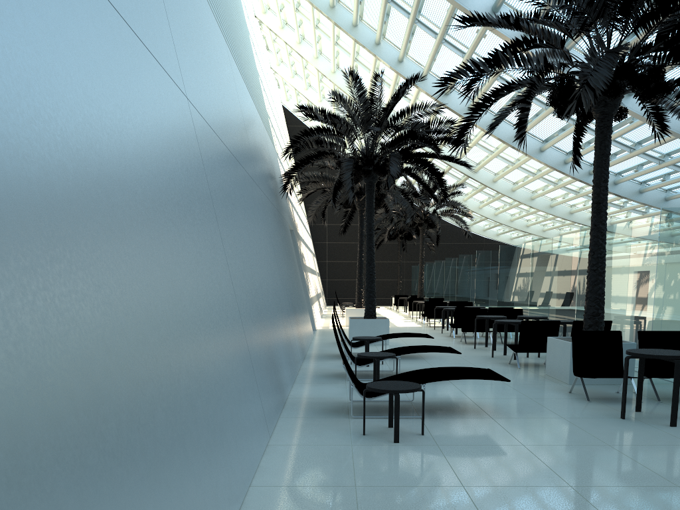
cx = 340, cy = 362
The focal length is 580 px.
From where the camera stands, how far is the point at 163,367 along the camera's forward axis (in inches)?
118

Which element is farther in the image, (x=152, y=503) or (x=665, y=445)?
(x=665, y=445)

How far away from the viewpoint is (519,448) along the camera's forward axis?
213 inches

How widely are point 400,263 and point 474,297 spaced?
14.4 m

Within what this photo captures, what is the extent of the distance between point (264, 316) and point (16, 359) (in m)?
5.60

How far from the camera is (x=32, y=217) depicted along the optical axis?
199 cm

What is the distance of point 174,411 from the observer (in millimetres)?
3026

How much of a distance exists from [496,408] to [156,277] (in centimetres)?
506

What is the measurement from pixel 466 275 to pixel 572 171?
515 centimetres

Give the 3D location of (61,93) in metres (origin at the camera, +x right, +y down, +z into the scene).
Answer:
(-1.19, -1.15, 2.47)

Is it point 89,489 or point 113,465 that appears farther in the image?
point 113,465

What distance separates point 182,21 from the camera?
596 centimetres

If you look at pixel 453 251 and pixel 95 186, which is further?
pixel 453 251

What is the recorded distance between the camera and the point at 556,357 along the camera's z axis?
9.34 metres

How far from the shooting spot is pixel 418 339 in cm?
1610

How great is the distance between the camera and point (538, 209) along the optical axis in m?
26.3

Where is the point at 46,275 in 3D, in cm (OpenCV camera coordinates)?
(-101, -30, 200)

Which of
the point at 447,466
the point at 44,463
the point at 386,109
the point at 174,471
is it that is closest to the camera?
the point at 44,463

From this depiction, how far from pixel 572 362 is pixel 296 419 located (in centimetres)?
466

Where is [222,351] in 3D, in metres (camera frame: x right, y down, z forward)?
(-0.91, -0.09, 4.45)

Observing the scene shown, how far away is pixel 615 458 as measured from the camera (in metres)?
5.12

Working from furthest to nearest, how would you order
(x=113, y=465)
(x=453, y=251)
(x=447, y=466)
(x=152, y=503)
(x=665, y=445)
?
1. (x=453, y=251)
2. (x=665, y=445)
3. (x=447, y=466)
4. (x=152, y=503)
5. (x=113, y=465)

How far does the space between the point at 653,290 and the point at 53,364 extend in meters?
9.97
